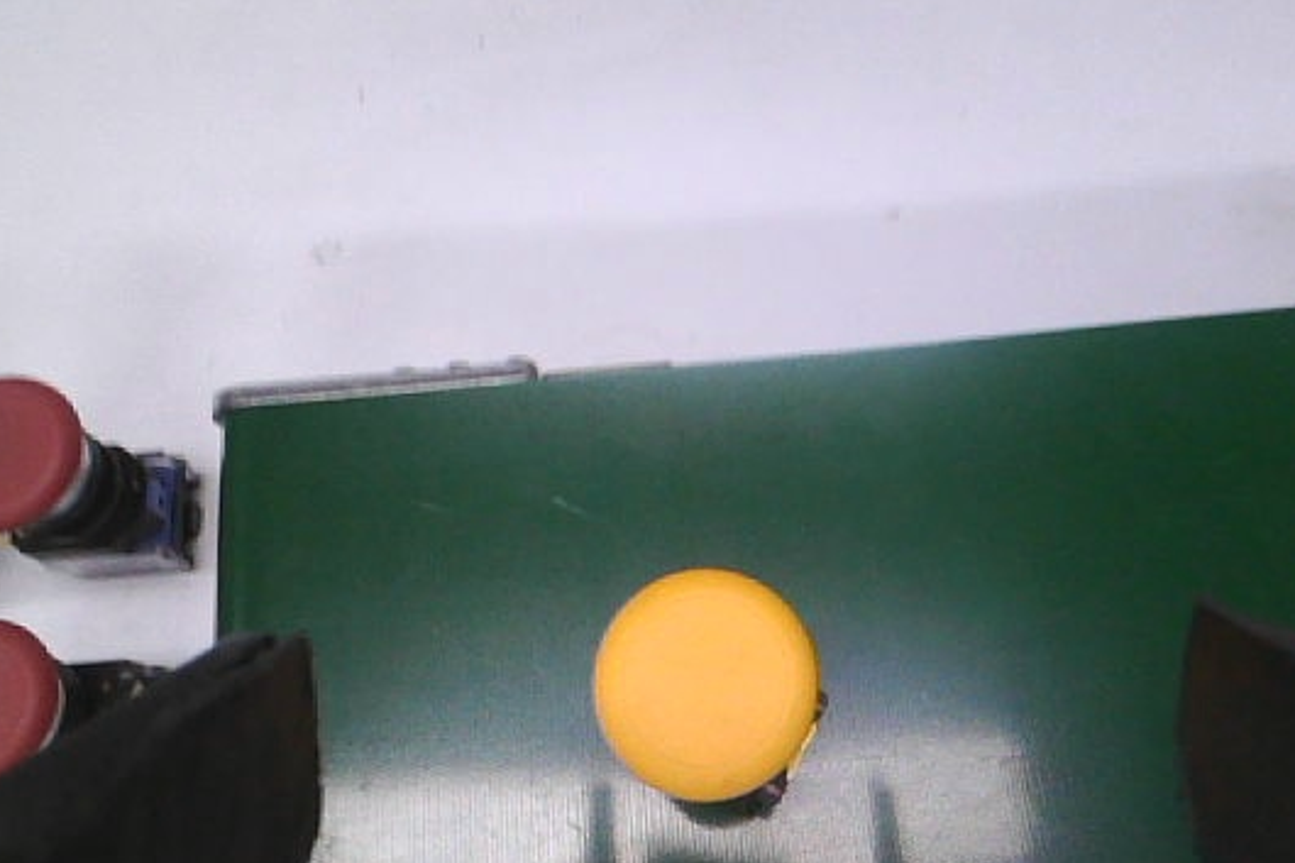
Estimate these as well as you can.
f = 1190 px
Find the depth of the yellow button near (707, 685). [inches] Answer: 7.3 inches
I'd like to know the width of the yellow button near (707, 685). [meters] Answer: 0.037 meters
